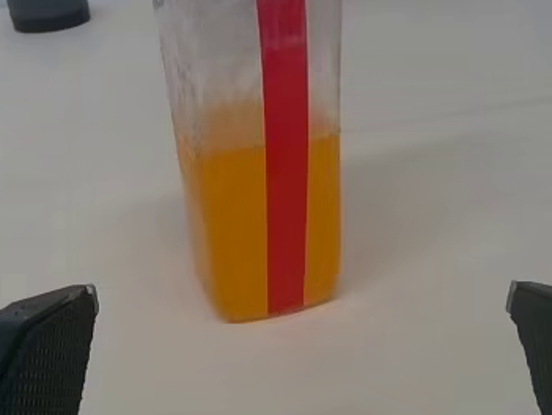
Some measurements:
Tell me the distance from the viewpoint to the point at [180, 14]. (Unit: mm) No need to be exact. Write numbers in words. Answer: One hundred sixty-one millimetres
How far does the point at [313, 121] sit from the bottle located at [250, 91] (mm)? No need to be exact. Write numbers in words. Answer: Twenty millimetres
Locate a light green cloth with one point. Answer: Can't see any light green cloth
